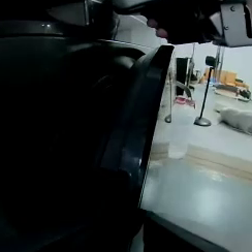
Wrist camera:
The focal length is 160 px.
- How far would I have to move to get from pixel (233, 194) to pixel (180, 89) in a straight line (m)? Roughly is fine. Leave out the unit.
= 2.1
- Give the 3D distance separating pixel (195, 148) and pixel (247, 82). (in m) Roughly is fine. Leave out the unit.
= 5.7
- Pixel (233, 194) or pixel (180, 89), which one's closer?
= pixel (233, 194)
- What depth would a depth sensor at the camera report for pixel (247, 82) (m)? Roughly is fine. Leave out the unit.
= 5.2
- Tell me the distance between the camera and pixel (198, 96). (in m) Roughly is fine. Leave out the unit.
= 4.4
- Between pixel (178, 163) and pixel (195, 148), which is nearer the lens?
= pixel (178, 163)
- is pixel (213, 166) closer than 0.8m to the camera
Return a boolean.
= False
- Give the 3D distance separating pixel (213, 166) and pixel (198, 96). (in m) Roughly is fine. Leave out the unit.
= 3.5
